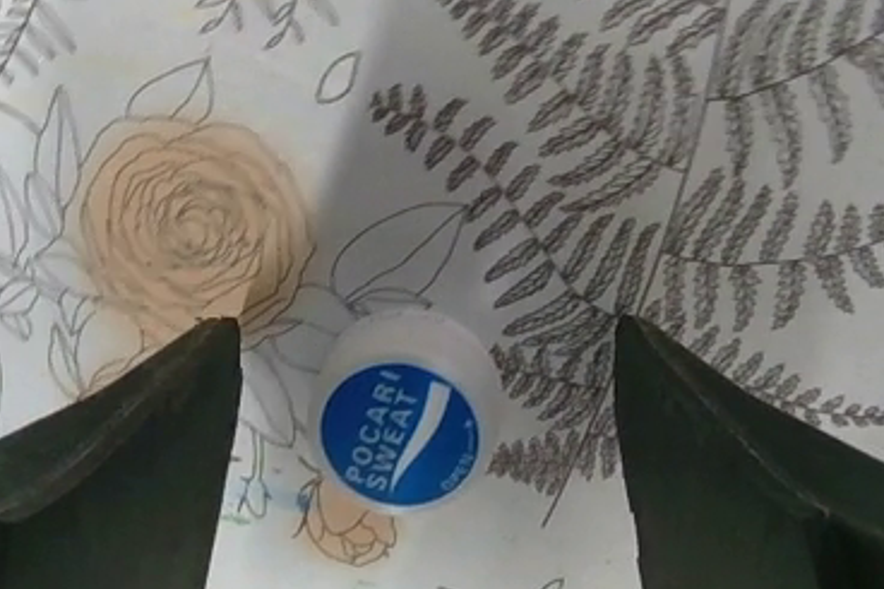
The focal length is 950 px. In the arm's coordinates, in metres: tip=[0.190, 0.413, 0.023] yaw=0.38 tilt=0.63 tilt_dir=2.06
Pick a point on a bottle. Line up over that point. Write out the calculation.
Bottle: pixel (409, 388)
Where the gripper would land: (424, 341)
Gap right in the picture ≈ -0.001 m
Gap up in the picture ≈ -0.004 m
Picture right, in the arm's axes = (cos(yaw), sin(yaw)) = (cos(0.38), sin(0.38)) = (0.929, 0.371)
Picture up, in the arm's axes = (-sin(yaw), cos(yaw)) = (-0.371, 0.929)
Move = gap right * picture right + gap up * picture up = -0.001 * (0.929, 0.371) + (-0.004) * (-0.371, 0.929) = (0.001, -0.004) m
Goal = tip + move = (0.190, 0.413) + (0.001, -0.004) = (0.191, 0.409) m
Distance to move = sqrt(0.001^2 + (-0.004)^2) = 0.004 m
Lined up already (within 0.02 m)? 0.004 < 0.02, so yes
